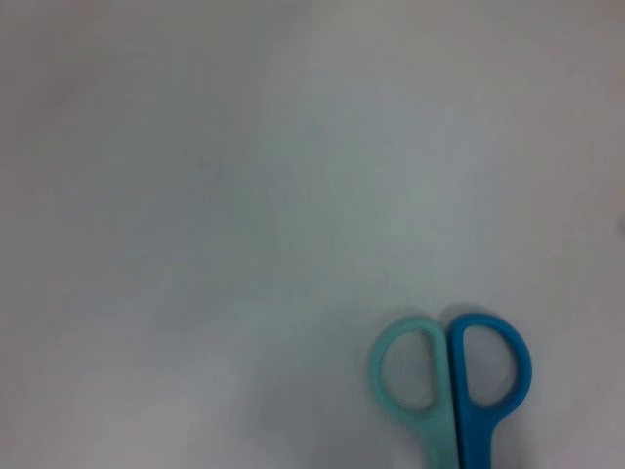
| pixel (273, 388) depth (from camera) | 20.2 cm |
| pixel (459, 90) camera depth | 21.7 cm |
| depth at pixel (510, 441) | 19.8 cm |
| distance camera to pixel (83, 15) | 22.7 cm |
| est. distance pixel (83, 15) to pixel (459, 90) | 14.4 cm |
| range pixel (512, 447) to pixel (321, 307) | 7.8 cm |
